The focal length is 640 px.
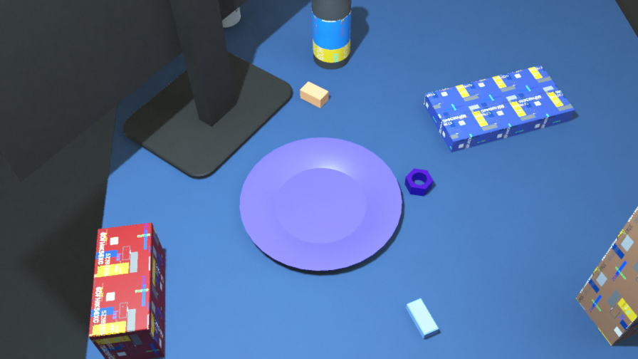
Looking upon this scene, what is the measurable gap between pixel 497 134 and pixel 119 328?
56.4 cm

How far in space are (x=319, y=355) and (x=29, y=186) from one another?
1596mm

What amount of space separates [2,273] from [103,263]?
131.7 cm

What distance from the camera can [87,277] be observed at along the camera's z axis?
1.822 meters

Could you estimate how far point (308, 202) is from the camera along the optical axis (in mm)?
850

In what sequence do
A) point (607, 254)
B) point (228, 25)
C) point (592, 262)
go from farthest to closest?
point (228, 25) > point (592, 262) > point (607, 254)

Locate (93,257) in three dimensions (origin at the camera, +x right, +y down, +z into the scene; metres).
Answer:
(-0.659, 0.228, 1.861)

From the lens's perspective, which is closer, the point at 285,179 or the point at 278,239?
the point at 278,239

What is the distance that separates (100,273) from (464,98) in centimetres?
55.5

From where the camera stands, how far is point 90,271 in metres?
1.834

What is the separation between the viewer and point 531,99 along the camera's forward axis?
0.928 m

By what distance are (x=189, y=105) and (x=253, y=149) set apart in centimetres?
12.8

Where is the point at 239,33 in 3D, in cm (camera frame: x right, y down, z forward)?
(-13.3, -24.4, 106.4)

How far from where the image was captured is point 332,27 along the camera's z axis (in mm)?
941

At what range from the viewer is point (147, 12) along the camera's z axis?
747 mm

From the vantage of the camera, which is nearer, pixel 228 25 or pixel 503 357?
pixel 503 357

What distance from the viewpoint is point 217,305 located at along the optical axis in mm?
767

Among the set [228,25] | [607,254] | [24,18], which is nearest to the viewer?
[24,18]

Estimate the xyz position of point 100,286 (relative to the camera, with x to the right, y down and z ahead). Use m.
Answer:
(-0.239, 0.118, 0.698)

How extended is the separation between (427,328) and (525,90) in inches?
16.06

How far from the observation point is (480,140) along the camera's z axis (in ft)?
2.958

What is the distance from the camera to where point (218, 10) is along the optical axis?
812mm
